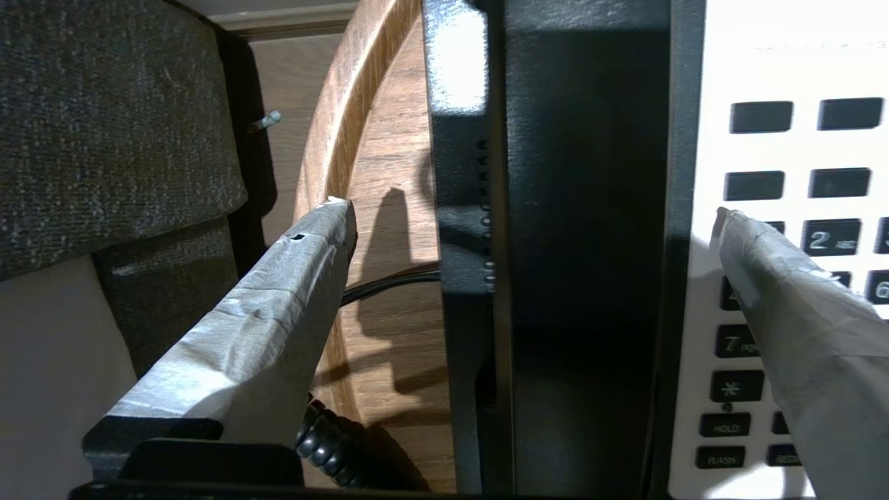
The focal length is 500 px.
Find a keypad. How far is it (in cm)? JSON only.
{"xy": [851, 184], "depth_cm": 13.1}
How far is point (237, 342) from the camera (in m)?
0.070
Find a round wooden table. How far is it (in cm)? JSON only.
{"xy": [383, 192], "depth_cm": 18.0}
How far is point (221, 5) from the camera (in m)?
0.603
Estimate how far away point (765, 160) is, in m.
0.132
